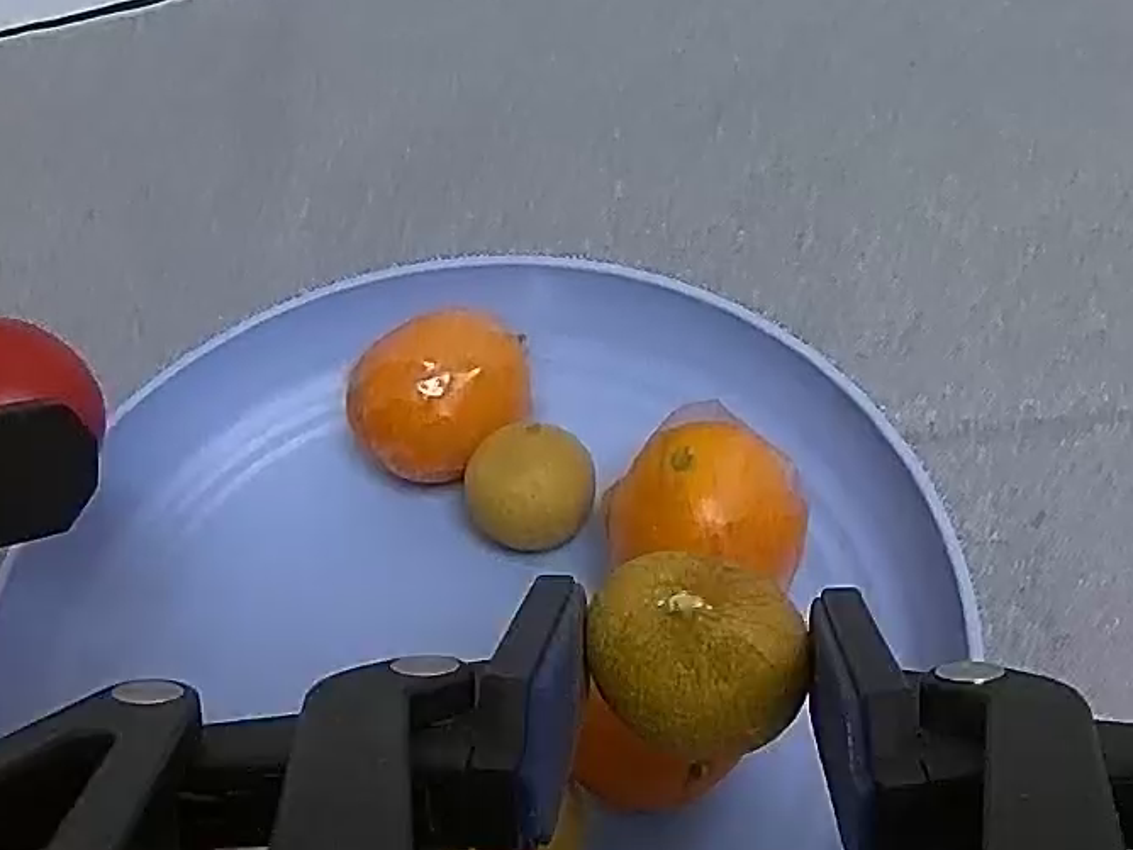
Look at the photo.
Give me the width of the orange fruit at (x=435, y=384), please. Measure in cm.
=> About 4.0 centimeters, judging by the image.
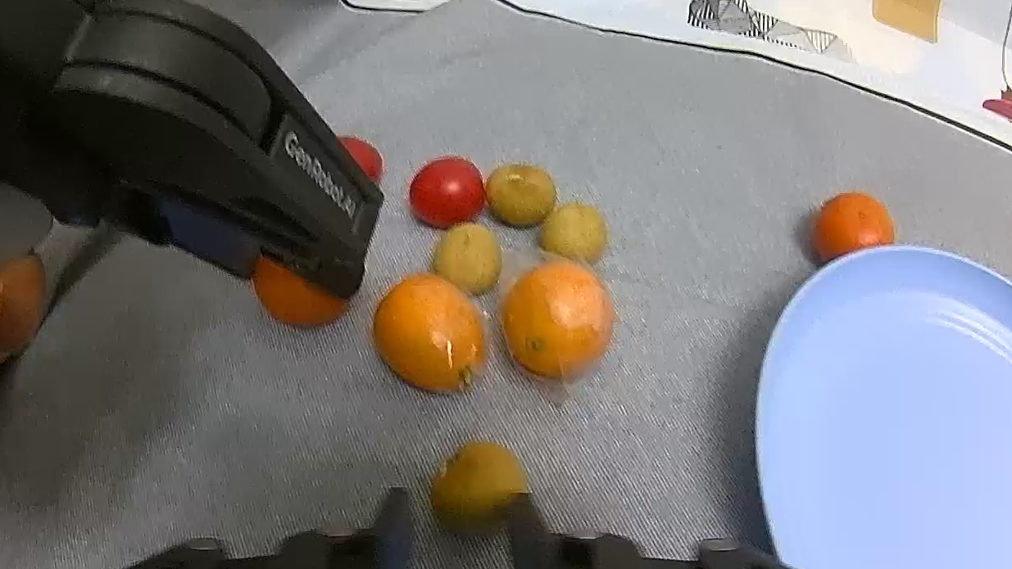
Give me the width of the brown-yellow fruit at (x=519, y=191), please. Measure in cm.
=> About 2.8 centimeters, judging by the image.
